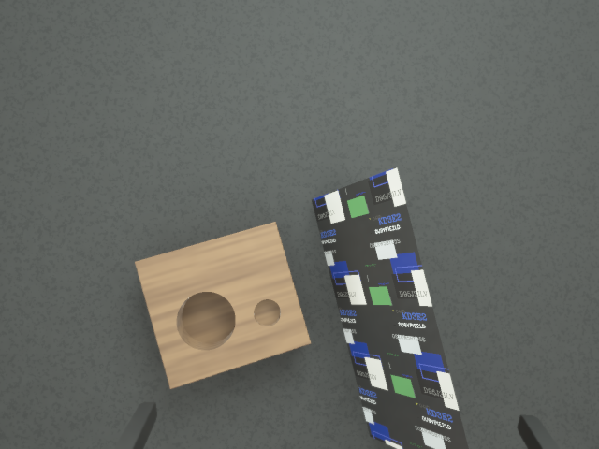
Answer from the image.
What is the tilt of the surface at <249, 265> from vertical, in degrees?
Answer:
90
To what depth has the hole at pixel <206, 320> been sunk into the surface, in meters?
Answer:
0.017
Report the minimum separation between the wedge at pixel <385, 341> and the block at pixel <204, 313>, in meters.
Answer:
0.025
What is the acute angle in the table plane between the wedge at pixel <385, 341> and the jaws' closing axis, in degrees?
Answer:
75
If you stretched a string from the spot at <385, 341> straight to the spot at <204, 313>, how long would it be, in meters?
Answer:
0.107
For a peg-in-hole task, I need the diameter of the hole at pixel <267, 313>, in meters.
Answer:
0.015
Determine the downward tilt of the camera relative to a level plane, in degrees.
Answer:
83
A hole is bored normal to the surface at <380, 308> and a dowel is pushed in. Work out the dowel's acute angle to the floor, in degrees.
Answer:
25
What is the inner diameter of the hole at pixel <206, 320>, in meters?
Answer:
0.033
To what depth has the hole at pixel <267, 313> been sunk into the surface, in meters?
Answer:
0.005
